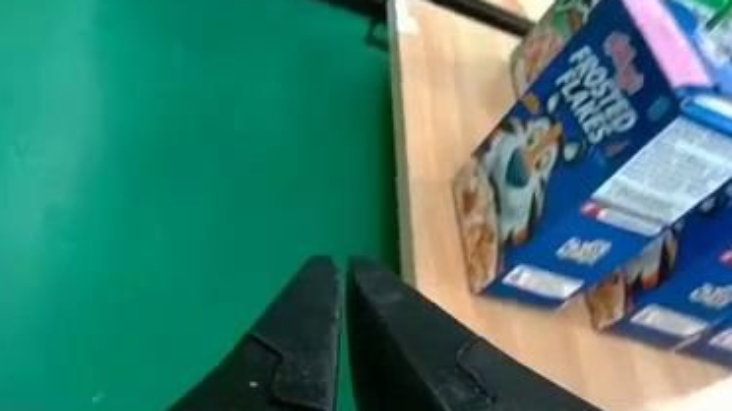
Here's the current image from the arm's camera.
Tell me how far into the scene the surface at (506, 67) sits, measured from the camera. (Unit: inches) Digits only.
17.2
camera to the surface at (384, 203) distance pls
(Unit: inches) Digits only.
14.5
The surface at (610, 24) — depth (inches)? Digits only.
9.9
